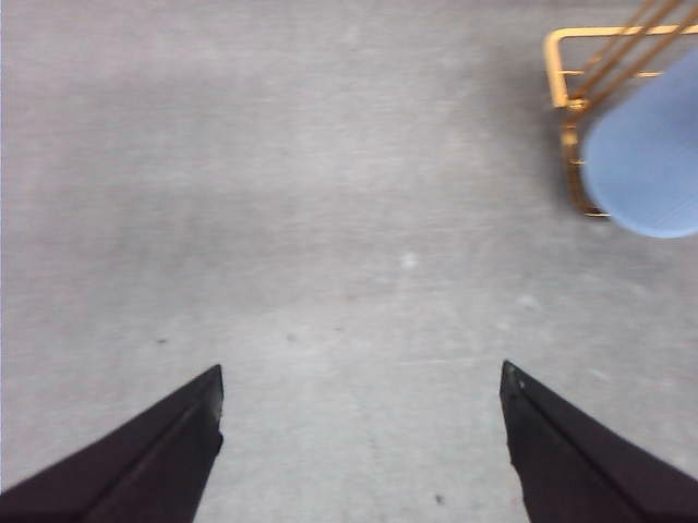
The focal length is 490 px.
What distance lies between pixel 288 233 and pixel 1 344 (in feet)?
0.561

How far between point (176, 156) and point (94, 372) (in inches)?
5.30

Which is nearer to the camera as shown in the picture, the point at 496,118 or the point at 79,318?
the point at 79,318

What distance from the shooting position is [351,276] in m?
0.303

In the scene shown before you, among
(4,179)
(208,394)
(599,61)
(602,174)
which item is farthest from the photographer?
(599,61)

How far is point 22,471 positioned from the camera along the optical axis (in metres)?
0.266

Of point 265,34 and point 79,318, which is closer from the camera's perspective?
point 79,318

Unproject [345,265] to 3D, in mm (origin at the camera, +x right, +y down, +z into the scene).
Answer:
(-11, 3, 304)

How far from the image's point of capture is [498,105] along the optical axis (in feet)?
1.089

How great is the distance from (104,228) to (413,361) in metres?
0.200

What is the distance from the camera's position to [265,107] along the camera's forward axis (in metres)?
0.318

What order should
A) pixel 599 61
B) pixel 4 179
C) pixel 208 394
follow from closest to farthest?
pixel 208 394 < pixel 4 179 < pixel 599 61

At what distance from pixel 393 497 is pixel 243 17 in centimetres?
31.3

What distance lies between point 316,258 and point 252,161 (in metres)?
0.074

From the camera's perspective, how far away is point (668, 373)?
308 millimetres

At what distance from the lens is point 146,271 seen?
292 millimetres

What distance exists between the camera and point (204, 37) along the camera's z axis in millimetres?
323

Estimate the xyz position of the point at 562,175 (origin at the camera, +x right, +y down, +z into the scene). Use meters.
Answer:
(0.131, -0.056, 0.326)

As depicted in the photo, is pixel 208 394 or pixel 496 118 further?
pixel 496 118

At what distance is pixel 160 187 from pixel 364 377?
6.62 inches

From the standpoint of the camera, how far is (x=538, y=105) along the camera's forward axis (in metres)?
0.334

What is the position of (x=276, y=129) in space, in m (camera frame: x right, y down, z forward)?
(-0.055, -0.084, 0.316)

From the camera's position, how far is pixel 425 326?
0.301 m
